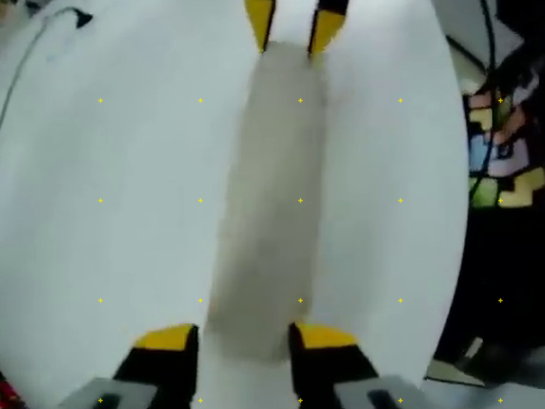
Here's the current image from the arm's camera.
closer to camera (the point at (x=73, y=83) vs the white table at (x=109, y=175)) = white table at (x=109, y=175)
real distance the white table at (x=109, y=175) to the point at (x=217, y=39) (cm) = 18
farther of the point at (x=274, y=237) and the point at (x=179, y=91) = point at (x=179, y=91)
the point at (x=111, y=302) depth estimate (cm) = 14
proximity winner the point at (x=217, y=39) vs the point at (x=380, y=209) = point at (x=380, y=209)
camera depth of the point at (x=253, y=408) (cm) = 13
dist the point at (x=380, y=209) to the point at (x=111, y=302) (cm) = 21
